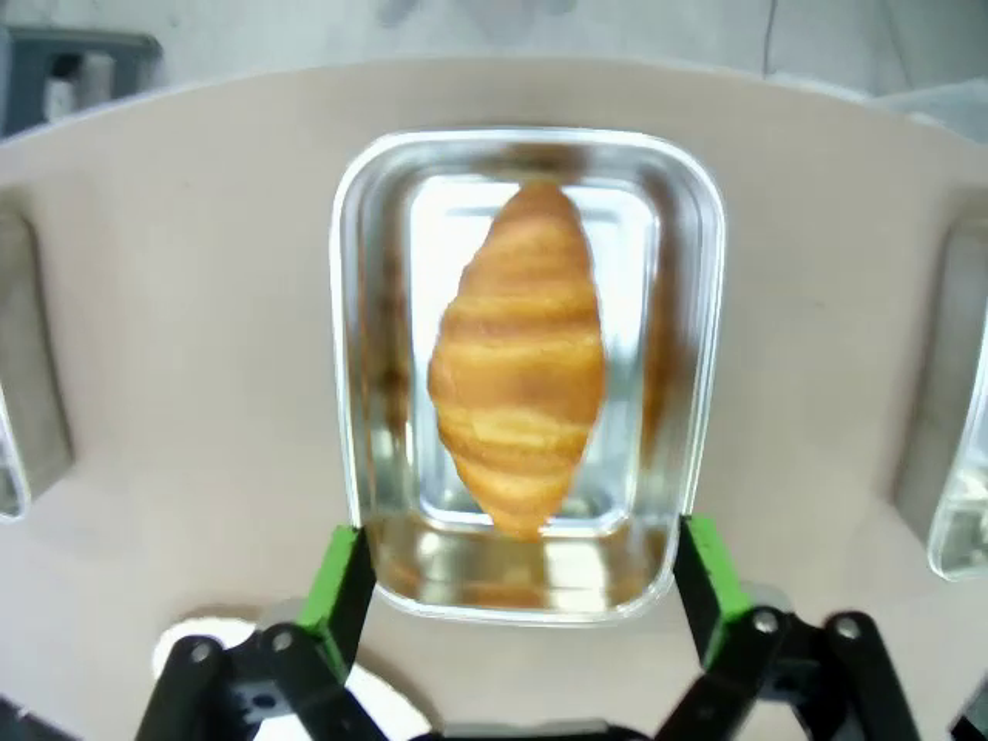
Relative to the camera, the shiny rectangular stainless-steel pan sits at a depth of 6.9 inches.
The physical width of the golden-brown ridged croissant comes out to 2.5 inches.
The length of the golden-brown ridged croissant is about 5.0 inches.
